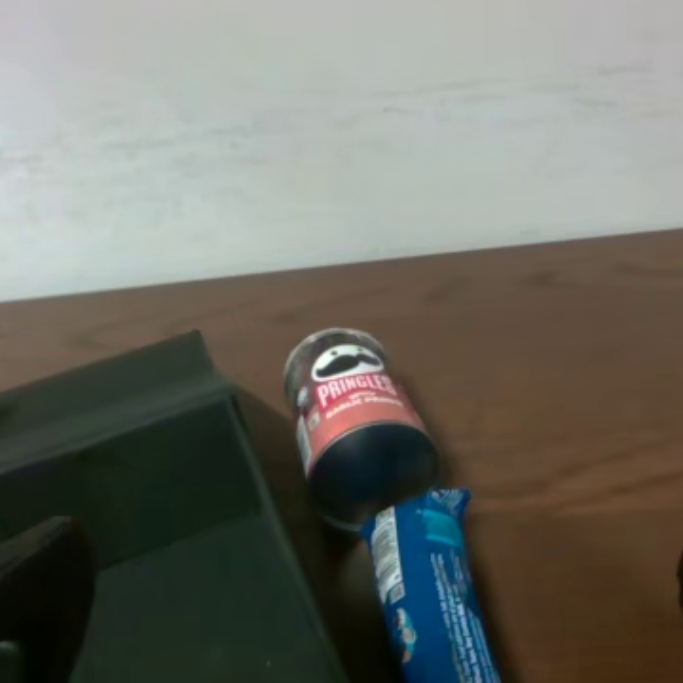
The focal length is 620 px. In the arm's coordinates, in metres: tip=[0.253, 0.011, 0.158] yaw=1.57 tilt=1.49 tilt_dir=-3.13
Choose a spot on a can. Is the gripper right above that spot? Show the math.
Can: pixel (369, 452)
Going straight down, the gripper lands: below the picture
Gap right in the picture ≈ -0.023 m
Gap up in the picture ≈ 0.163 m
Picture right, in the arm's axes = (cos(yaw), sin(yaw)) = (cos(1.57), sin(1.57)) = (0.001, 1.000)
Picture up, in the arm's axes = (-sin(yaw), cos(yaw)) = (-1.000, 0.001)
Move = gap right × picture right + gap up × picture up = -0.023 × (0.001, 1.000) + 0.163 × (-1.000, 0.001) = (-0.163, -0.023) m
Target = tip + move = (0.253, 0.011) + (-0.163, -0.023) = (0.090, -0.012) m
Distance to move = √((-0.163)² + (-0.023)²) = 0.165 m
Lined up (within 0.02 m)? 0.165 ≥ 0.02, so no
